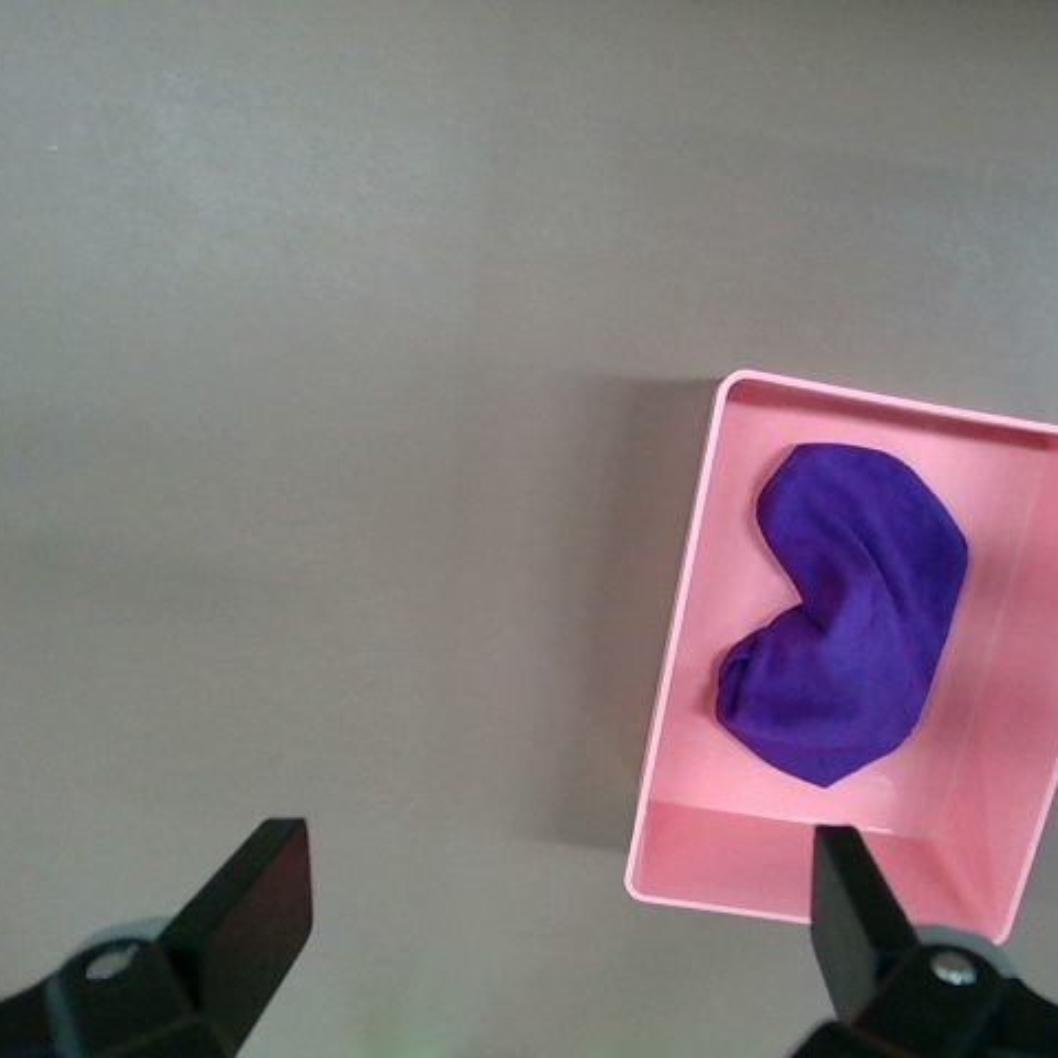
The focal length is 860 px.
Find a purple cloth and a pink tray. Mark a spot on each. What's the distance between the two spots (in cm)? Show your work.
Purple cloth: at (825, 688), depth: about 54.9 cm
Pink tray: at (1045, 501), depth: about 55.0 cm
Gap in the image plane: about 18.8 cm
Depth gap = 55.0 - 54.9 = 0.1 cm
Straight-line distance = sqrt(gap in the image plane^2 + depth gap^2) = sqrt(18.8^2 + 0.1^2) = 18.8 cm
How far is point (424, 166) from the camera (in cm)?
51.2
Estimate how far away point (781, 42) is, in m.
0.497
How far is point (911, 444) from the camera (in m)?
0.552
